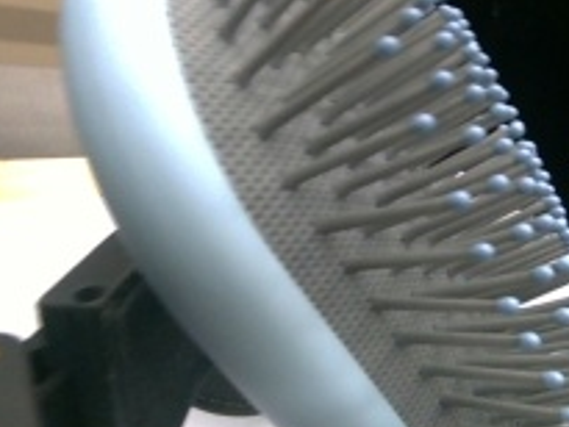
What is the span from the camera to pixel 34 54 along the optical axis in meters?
1.447

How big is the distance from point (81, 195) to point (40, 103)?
175.0 centimetres

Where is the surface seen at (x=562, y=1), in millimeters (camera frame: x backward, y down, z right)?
(-1275, -492, 637)

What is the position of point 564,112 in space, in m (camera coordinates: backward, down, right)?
(-1.304, -0.235, 0.651)

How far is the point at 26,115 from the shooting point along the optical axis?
196.4cm

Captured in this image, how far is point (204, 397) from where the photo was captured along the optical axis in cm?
30.2

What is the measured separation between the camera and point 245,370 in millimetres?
68

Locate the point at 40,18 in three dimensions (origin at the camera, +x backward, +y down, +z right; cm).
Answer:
(-140.4, -42.7, -51.9)

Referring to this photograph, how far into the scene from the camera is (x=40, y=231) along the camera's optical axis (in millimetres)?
401

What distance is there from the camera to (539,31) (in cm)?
133.7

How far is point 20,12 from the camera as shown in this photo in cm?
137.9

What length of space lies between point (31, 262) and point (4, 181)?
12.6 cm

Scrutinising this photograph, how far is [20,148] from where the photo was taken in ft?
5.857

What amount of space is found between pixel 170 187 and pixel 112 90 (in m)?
0.011

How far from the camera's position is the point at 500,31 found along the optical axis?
143.9cm
